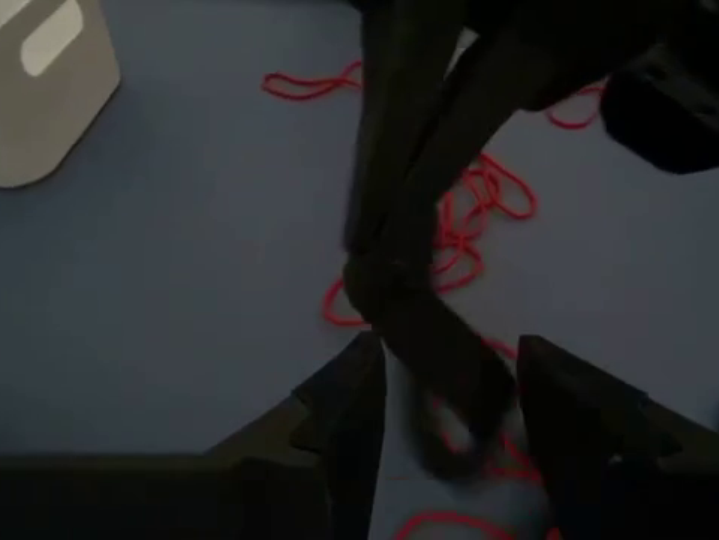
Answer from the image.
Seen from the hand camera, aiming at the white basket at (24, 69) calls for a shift up.
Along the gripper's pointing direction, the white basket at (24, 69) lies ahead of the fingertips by 6 inches.
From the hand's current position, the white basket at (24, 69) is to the left.
